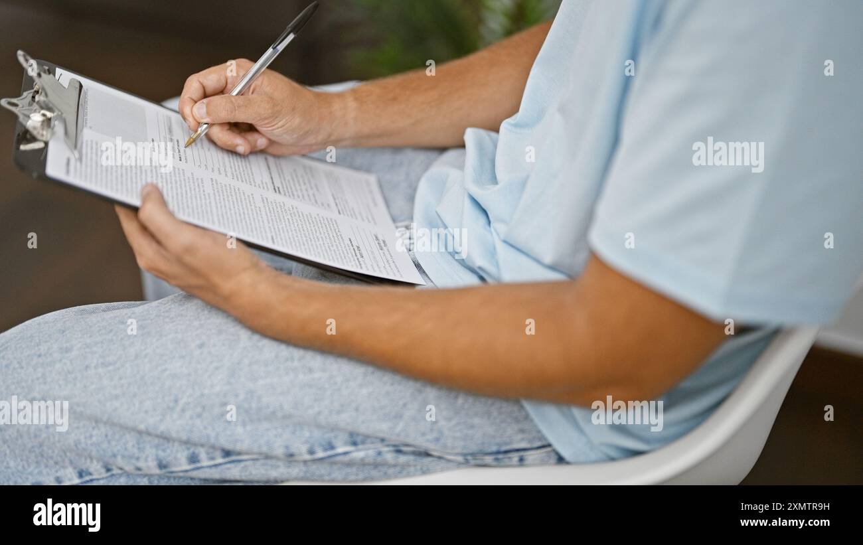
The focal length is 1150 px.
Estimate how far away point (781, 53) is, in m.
0.660
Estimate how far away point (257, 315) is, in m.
0.784
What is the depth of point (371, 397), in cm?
78.0
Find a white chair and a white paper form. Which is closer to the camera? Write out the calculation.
White chair: at (681, 455), depth: about 75.7 cm
White paper form: at (232, 185), depth: about 85.1 cm
Depths: 75.7 < 85.1
Answer: white chair
